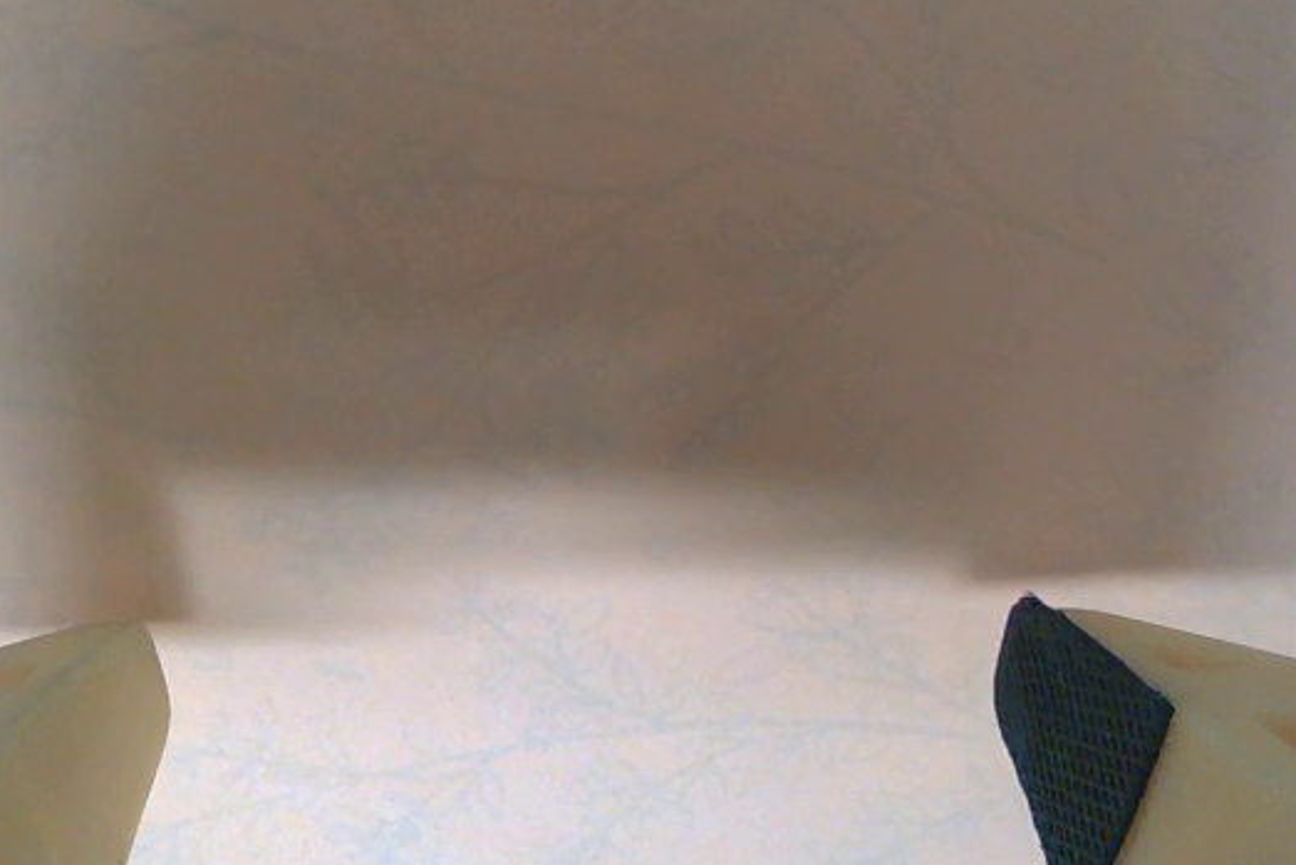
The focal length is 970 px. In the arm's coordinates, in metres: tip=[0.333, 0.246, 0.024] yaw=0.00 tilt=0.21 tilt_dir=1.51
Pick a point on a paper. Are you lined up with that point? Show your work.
Paper: pixel (541, 236)
Where the gripper would land: (589, 603)
Error right in the picture ≈ -0.004 m
Error up in the picture ≈ 0.040 m
Picture right, in the arm's axes = (cos(yaw), sin(yaw)) = (cos(0.00), sin(0.00)) = (1.000, 0.000)
Picture up, in the arm's axes = (-sin(yaw), cos(yaw)) = (0.000, 1.000)
Move = error right × picture right + error up × picture up = -0.004 × (1.000, 0.000) + 0.040 × (0.000, 1.000) = (-0.004, 0.040) m
New position = tip + move = (0.333, 0.246) + (-0.004, 0.040) = (0.329, 0.286) m
Length of the move = √((-0.004)² + 0.040²) = 0.040 m
Lined up (within 0.02 m)? 0.040 ≥ 0.02, so no
